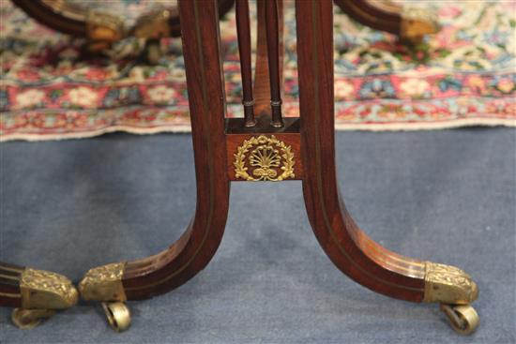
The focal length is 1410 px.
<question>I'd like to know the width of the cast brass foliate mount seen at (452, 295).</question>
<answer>0.037 m</answer>
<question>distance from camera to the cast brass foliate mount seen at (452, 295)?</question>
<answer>1.035 m</answer>
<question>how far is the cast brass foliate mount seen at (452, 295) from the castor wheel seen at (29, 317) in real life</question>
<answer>0.320 m</answer>
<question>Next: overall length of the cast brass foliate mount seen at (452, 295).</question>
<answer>0.060 m</answer>
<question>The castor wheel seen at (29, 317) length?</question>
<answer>0.033 m</answer>
